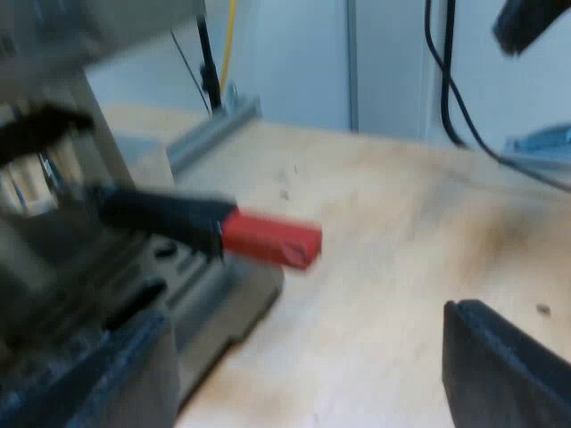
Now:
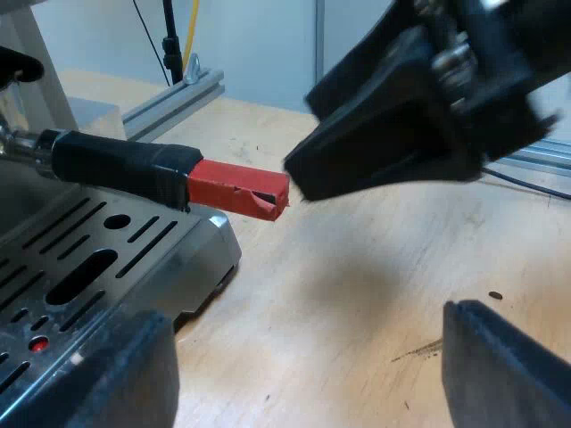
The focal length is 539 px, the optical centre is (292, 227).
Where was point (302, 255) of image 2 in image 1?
[344, 275]
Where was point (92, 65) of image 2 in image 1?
[136, 98]
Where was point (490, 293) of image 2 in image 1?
[537, 306]
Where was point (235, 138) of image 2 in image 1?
[274, 162]
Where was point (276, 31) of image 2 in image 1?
[310, 53]
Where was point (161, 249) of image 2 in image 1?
[207, 276]
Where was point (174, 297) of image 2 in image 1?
[221, 322]
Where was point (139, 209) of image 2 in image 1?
hidden
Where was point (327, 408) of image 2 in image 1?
out of view
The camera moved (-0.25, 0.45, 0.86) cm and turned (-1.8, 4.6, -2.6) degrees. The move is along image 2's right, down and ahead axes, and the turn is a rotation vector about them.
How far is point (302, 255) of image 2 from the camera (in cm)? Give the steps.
In image 1: (344, 275)
Lens distortion: small
Without the rotation = (344, 275) rotated by (1.8, -4.6, 2.6) degrees = (299, 259)
Parallax in y = 259 − 255 = 4 px, too small to triangulate
Depth ≈ 45.0 cm
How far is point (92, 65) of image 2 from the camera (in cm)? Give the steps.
In image 1: (136, 98)
Lens distortion: small
Without the rotation = (136, 98) rotated by (1.8, -4.6, 2.6) degrees = (93, 68)
Parallax in y = 68 − 65 = 3 px, too small to triangulate
Depth ≈ 131.0 cm
